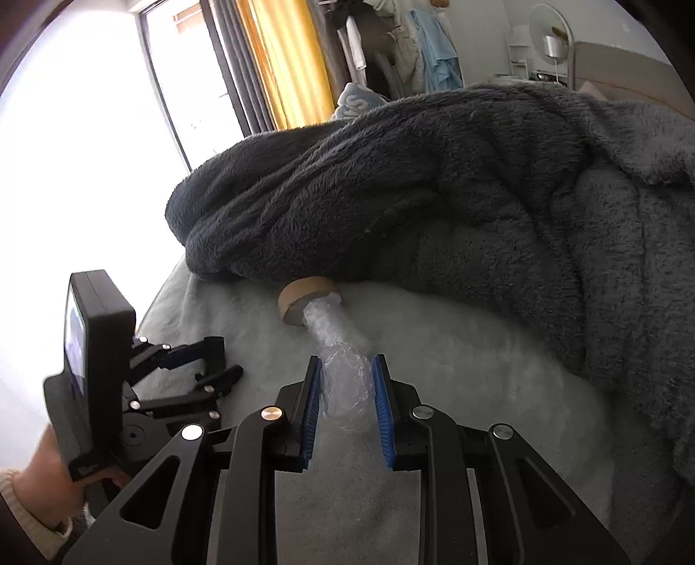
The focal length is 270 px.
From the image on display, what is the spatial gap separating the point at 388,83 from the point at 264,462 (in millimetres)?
1879

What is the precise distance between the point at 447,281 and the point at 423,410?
15.8 centimetres

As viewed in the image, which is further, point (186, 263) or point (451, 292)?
point (186, 263)

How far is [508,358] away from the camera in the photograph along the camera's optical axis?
0.172m

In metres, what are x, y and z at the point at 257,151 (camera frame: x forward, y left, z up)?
(0.284, 0.110, 0.174)

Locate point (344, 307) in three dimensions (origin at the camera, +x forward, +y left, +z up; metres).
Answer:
(0.234, 0.002, -0.013)

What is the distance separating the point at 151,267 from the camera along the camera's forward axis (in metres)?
1.337

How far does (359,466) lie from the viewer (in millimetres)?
137

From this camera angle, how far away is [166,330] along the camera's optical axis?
26.7 centimetres

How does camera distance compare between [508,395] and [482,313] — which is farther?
[482,313]

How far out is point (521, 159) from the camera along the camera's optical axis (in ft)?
0.550

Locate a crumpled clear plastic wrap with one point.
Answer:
[345,387]

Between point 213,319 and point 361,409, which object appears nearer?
point 361,409

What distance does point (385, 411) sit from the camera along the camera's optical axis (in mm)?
80

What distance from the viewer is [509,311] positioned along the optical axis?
0.589 feet

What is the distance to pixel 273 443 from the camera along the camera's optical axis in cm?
6.7

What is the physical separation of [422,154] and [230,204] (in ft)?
0.668

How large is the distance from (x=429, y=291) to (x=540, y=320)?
0.342 ft
